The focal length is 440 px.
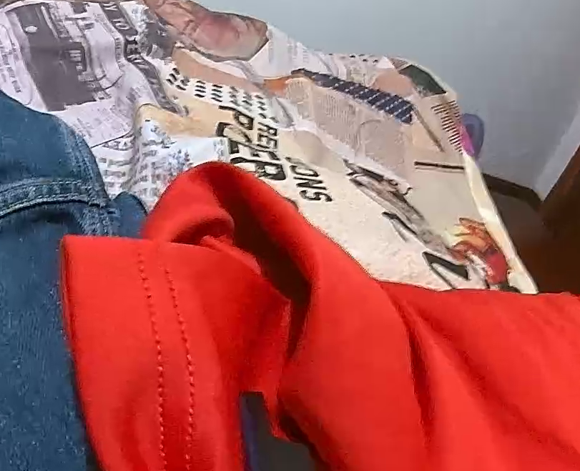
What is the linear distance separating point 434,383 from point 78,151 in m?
0.167

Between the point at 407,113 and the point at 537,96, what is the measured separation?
1.479m

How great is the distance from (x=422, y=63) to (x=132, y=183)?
1.416 metres

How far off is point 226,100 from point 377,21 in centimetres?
107.7

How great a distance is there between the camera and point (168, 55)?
45.0 cm

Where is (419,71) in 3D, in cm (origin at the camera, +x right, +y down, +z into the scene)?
(23.1, -28.4, 70.1)

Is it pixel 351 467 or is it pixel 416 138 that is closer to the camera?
pixel 351 467

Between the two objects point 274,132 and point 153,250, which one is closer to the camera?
point 153,250

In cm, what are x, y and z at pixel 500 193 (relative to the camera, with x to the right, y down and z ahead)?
(103.3, -23.1, 197.2)

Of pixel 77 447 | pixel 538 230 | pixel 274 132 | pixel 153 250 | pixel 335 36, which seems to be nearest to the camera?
pixel 77 447

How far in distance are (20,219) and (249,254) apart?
3.23 inches

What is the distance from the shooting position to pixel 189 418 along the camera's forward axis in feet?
0.282

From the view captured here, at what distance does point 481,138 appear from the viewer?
1357mm

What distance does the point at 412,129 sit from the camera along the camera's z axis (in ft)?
2.002

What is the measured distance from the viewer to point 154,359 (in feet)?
0.295

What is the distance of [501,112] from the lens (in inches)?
66.42

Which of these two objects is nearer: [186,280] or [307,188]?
[186,280]

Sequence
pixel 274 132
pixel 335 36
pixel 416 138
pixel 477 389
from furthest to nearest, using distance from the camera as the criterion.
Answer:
pixel 335 36, pixel 416 138, pixel 274 132, pixel 477 389

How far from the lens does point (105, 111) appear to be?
351 mm

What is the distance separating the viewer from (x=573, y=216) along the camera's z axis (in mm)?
1829

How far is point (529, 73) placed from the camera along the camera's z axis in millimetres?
1564

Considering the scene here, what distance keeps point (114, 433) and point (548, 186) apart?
2377 mm

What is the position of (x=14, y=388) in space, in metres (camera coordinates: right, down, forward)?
(-0.066, 0.036, 0.087)
